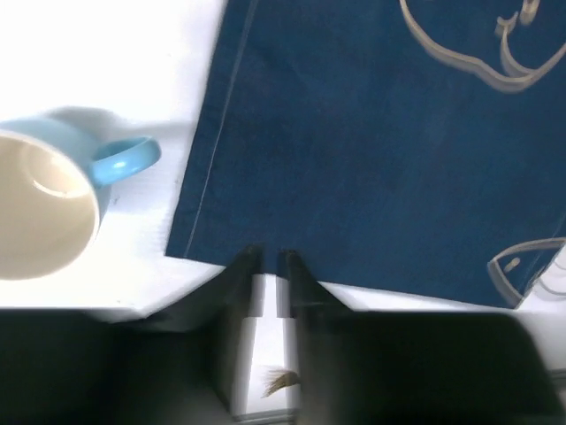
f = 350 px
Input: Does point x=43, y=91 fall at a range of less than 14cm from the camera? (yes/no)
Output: No
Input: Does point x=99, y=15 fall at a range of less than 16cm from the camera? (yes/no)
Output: No
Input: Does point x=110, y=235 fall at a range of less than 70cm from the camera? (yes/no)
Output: Yes
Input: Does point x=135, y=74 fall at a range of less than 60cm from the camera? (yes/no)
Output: Yes
